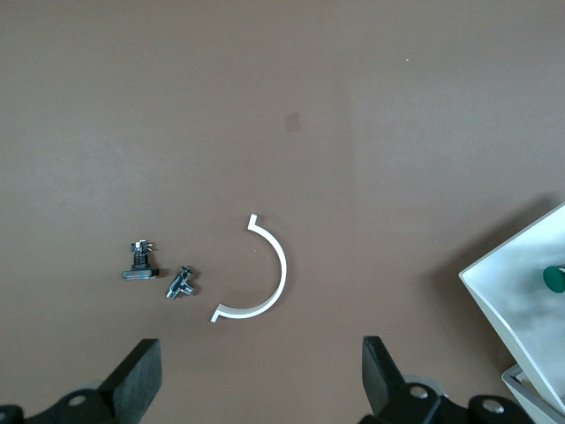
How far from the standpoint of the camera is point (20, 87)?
58.6 cm

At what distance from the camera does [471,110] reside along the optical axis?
1.871 ft

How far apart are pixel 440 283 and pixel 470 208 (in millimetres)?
138

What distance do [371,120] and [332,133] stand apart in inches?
2.71

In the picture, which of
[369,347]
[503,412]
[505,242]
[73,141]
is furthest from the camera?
[73,141]

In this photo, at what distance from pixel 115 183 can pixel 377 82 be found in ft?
1.58

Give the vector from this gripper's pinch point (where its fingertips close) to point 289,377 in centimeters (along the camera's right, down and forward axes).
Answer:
(1.7, 22.5, 44.0)

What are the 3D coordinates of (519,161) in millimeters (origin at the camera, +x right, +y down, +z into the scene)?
(396, -92, 573)

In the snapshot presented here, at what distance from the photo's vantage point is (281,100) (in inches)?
22.73

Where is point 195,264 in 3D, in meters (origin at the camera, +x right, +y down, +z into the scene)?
(-0.156, 0.085, 0.596)

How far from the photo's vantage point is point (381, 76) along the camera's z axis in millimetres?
571

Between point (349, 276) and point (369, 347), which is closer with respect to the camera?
point (369, 347)

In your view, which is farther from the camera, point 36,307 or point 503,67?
point 36,307

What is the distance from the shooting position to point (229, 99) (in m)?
0.58

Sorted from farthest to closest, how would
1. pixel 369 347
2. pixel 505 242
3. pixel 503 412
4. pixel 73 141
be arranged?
pixel 73 141, pixel 505 242, pixel 369 347, pixel 503 412

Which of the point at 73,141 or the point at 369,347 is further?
the point at 73,141

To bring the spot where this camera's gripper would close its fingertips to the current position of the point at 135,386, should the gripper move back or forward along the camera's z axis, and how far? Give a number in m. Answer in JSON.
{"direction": "back", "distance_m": 0.039}

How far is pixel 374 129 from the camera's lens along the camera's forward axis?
0.58m

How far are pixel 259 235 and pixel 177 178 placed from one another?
17.1cm

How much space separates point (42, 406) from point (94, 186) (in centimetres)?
41.3

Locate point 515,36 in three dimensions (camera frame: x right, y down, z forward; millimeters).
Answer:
(380, -296, 562)

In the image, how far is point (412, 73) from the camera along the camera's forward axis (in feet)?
1.87

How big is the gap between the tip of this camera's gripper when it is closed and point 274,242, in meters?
0.42

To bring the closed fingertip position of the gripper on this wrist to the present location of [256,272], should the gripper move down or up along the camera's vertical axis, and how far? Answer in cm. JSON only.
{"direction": "down", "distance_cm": 3.6}

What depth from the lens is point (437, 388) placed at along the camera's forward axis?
0.60m

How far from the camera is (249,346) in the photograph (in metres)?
0.60

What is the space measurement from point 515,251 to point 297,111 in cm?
43.8
